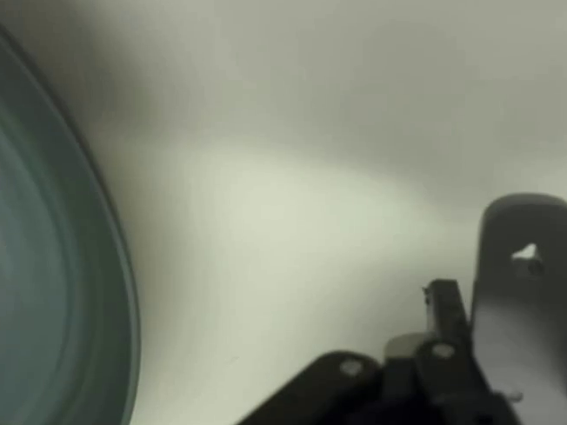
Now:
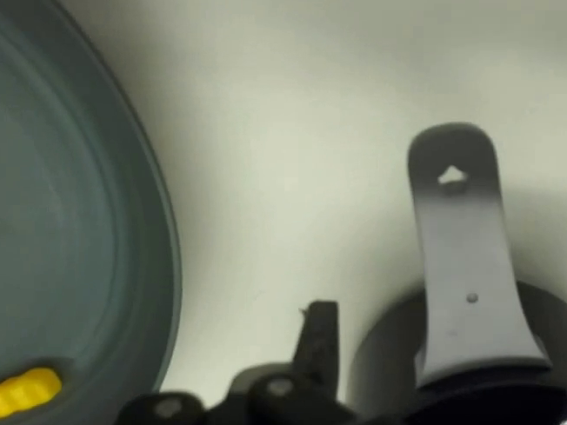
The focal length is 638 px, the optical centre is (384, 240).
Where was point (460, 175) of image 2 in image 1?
moved
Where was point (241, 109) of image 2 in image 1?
[217, 160]
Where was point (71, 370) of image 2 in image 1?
out of view
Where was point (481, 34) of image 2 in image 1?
[483, 90]
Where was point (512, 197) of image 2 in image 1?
hidden
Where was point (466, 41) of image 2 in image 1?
[467, 97]
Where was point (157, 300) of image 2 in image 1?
[112, 369]
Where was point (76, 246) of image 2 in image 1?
[24, 304]
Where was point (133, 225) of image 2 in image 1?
[89, 284]
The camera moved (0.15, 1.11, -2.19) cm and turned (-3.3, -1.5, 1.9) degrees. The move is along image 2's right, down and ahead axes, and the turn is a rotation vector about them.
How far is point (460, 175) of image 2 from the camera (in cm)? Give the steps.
Match in image 1: it moved, so can't triangulate
Estimated depth ≈ 16.6 cm
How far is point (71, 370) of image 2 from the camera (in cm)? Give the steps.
Match in image 1: out of view, so can't triangulate
Estimated depth ≈ 25.9 cm
